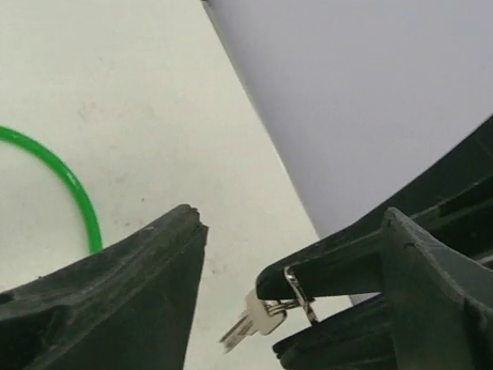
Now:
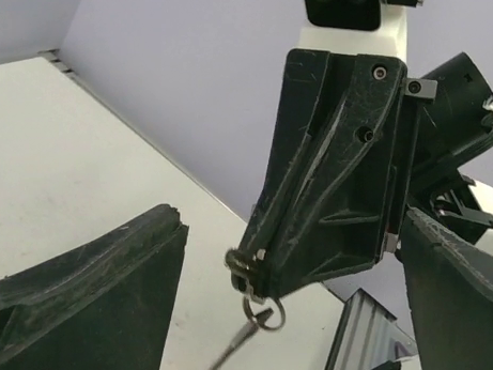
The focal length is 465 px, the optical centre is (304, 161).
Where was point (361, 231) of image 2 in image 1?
moved
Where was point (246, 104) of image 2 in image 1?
[352, 96]
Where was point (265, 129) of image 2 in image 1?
[359, 128]
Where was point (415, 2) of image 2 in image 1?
moved
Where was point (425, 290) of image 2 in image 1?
on the gripper
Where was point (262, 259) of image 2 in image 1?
moved
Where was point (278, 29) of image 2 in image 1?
[415, 39]
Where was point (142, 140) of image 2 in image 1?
[242, 89]
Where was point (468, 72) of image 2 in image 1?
moved
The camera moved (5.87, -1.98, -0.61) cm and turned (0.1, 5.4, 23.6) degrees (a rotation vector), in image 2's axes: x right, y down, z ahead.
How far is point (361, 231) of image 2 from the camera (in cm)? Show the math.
Same point in image 1: it moved, so can't triangulate
Estimated depth ≈ 22.0 cm
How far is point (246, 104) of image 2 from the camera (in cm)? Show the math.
Same point in image 1: (352, 96)
Lens distortion: small
Without the rotation = (352, 96) rotated by (-0.1, -5.4, -23.6) degrees = (279, 92)
Shift in x = 279 − 246 = 33 px
Pixels from centre = 279 − 304 = -25 px
Depth = (focal length × move right − pixels from centre × move ahead) ÷ shift = (465 × 5.87 − (-25) × (-0.61)) ÷ 33 = (2729.55 − 15.25) ÷ 33 = 2714.3 ÷ 33 = 82.3 cm
